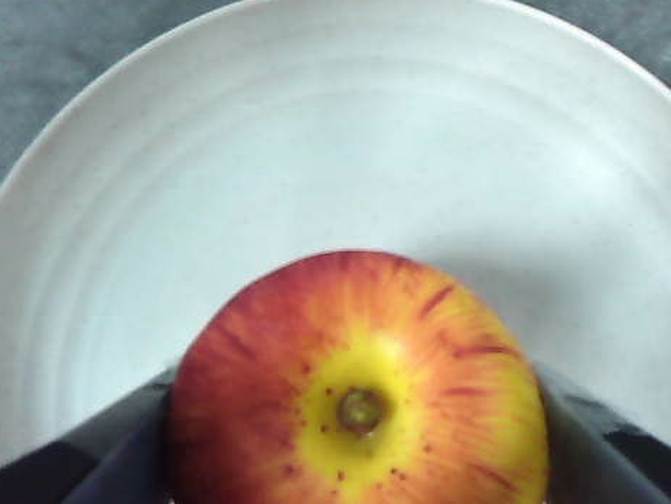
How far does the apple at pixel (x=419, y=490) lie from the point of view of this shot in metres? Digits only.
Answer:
0.10
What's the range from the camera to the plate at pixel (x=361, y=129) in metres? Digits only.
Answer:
0.18
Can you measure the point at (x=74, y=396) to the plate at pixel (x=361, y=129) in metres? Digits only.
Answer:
0.11
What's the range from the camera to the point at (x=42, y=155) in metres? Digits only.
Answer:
0.19
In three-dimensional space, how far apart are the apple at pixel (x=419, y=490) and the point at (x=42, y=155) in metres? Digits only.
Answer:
0.14
